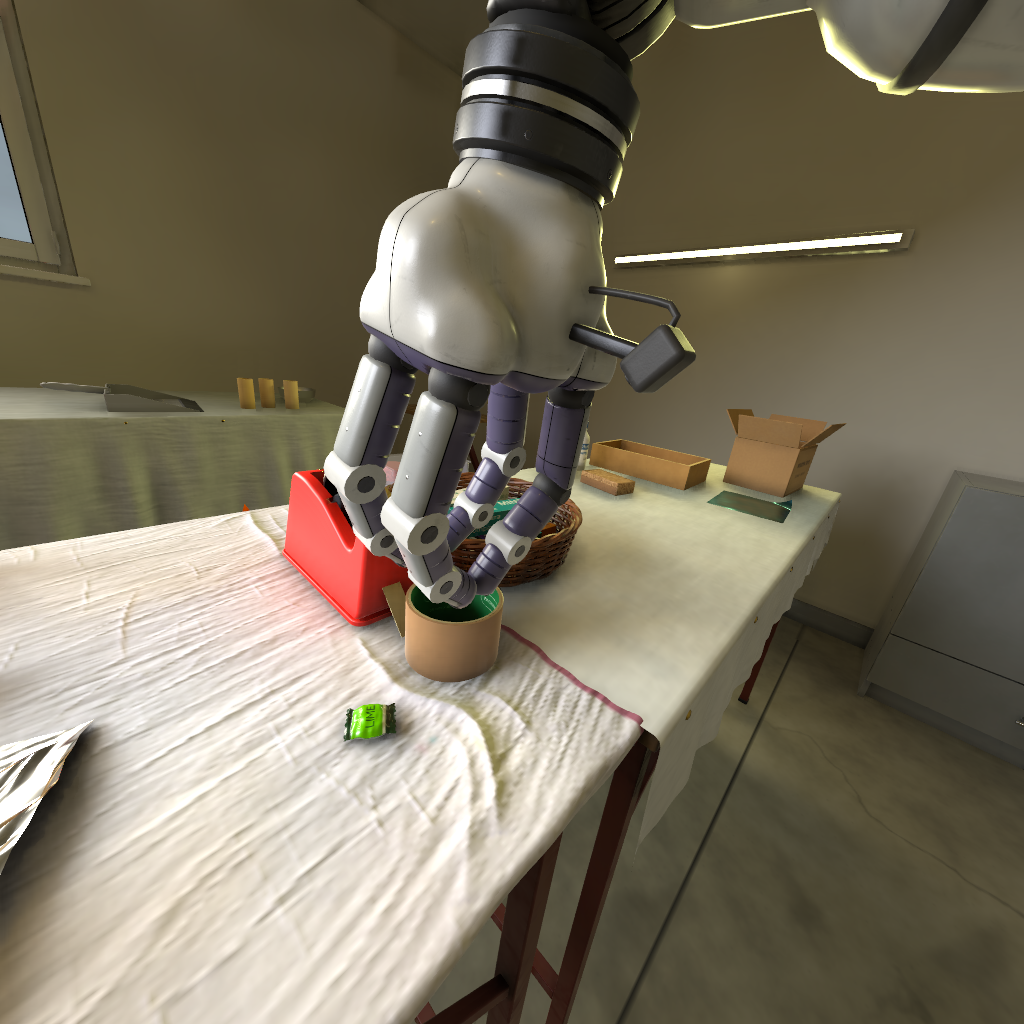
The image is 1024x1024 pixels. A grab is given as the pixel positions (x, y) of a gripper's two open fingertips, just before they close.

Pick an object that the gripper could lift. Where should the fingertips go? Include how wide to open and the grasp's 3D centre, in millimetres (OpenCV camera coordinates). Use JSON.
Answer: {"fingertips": [[335, 731], [404, 720]], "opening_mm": 46, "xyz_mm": [-99, 150, 284]}

